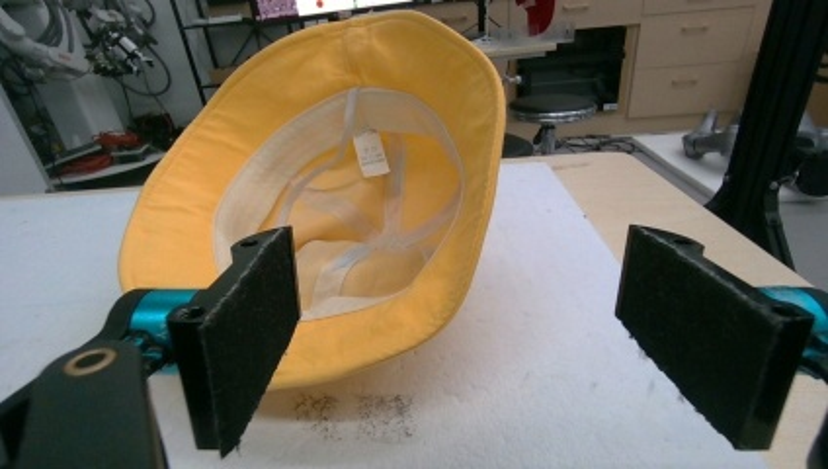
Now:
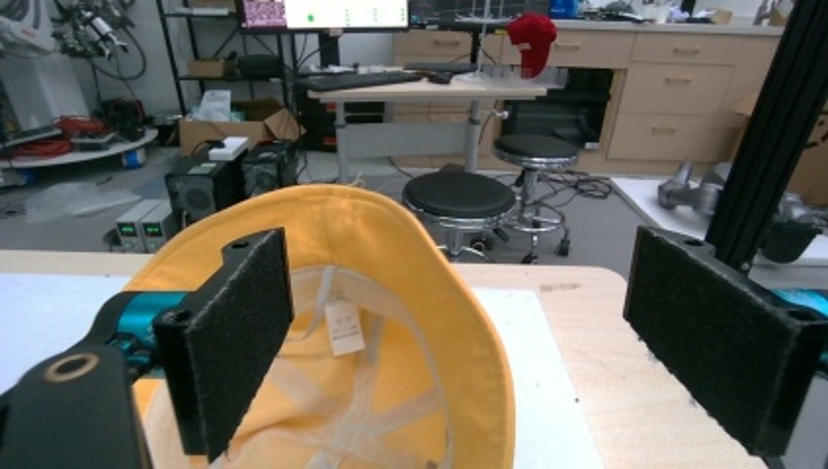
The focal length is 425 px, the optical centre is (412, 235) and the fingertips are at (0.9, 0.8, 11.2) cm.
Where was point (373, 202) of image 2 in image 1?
[386, 19]
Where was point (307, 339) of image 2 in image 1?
[340, 172]
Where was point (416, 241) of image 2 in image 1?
[432, 35]
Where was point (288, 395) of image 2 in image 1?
[329, 211]
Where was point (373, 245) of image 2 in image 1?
[388, 54]
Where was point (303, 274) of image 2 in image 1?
[332, 103]
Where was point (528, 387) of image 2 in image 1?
[541, 213]
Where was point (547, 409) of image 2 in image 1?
[559, 222]
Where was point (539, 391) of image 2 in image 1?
[551, 214]
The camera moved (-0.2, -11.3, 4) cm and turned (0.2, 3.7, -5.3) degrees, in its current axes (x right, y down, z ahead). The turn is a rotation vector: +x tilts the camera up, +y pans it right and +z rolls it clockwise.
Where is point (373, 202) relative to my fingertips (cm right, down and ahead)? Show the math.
Match in image 1: (386, 19)
Lens distortion: small
Without the rotation = (386, 19) rotated by (-0.2, -3.7, 5.3) degrees = (379, 17)
Disparity in y = 17 - 202 = -185 px
Pixels from centre = 17 - 235 = -218 px
Depth = (focal length * move down - pixels from centre * move ahead) / disparity = (425 * (-11.3) - (-218) * 4) / (-185) = (-4802.5 - (-872)) / (-185) = -3930.5 / (-185) = 21.2 cm
Right of the camera = (x - centre x) * depth / focal length = (373 - 412) * 21.2 / 425 = -1.9 cm
Down from the camera = (y - centre y) * depth / focal length = (202 - 235) * 21.2 / 425 = -1.6 cm
Offset = (right, down, depth) - fingertips = (-1.9, -1.6, 21.2) - (0.9, 0.8, 11.2) = (-2.8, -2.4, 10.0) cm
Is that point where the fingertips would close? no
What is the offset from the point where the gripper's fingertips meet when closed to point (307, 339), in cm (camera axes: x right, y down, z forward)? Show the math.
Match in image 1: (340, 172)
Lens distortion: small
Without the rotation = (340, 172) rotated by (-0.2, -3.7, 5.3) degrees = (318, 165)
Disparity in y = 165 - 339 = -174 px
Pixels from centre = 165 - 235 = -70 px
Depth = (focal length * move down - pixels from centre * move ahead) / disparity = (425 * (-11.3) - (-70) * 4) / (-174) = (-4802.5 - (-280)) / (-174) = -4522.5 / (-174) = 26.0 cm
Right of the camera = (x - centre x) * depth / focal length = (307 - 412) * 26.0 / 425 = -6.4 cm
Down from the camera = (y - centre y) * depth / focal length = (339 - 235) * 26.0 / 425 = 6.4 cm
Offset = (right, down, depth) - fingertips = (-6.4, 6.4, 26.0) - (0.9, 0.8, 11.2) = (-7.3, 5.6, 14.8) cm
Is that point where the fingertips would close? no
